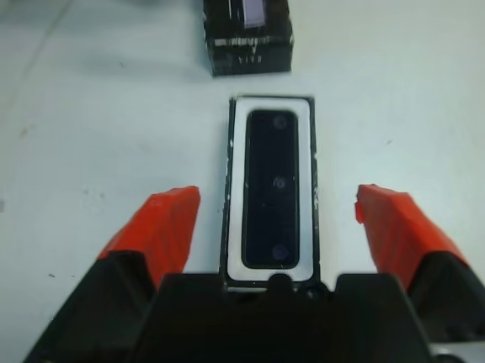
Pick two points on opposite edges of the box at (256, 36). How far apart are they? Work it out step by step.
True span ≈ 5.4 cm
Edge pixels: (205, 36), (292, 36)
Span in pixels = 292 - 205 = 87 px
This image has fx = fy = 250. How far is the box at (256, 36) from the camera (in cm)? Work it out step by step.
Depth = focal length · true span / span in pixels = 250 · 5.4 / 87 = 15.5 cm
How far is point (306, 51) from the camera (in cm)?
18.4
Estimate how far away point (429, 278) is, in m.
0.077
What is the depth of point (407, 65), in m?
0.181
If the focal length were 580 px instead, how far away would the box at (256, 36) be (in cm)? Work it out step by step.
Depth = focal length · true span / span in pixels = 580 · 5.4 / 87 = 36.0 cm
